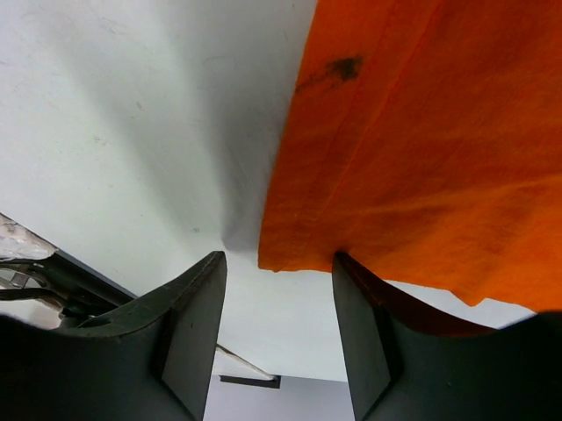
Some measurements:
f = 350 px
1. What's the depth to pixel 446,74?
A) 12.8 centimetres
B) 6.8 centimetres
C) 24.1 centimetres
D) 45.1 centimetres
B)
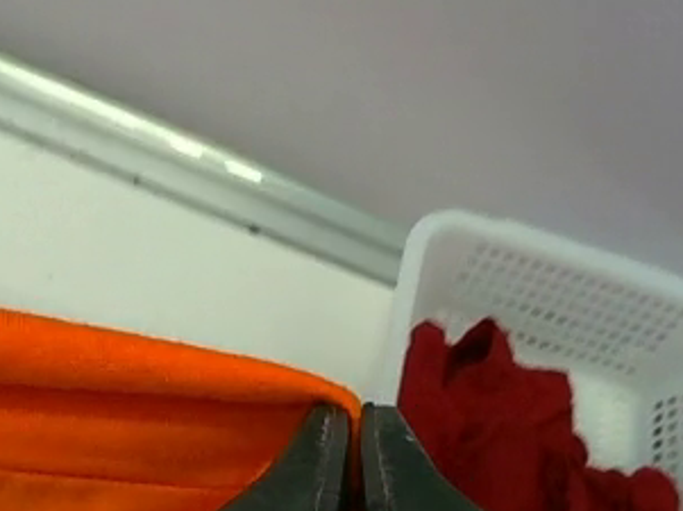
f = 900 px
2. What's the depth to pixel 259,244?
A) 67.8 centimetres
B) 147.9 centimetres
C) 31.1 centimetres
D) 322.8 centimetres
A)
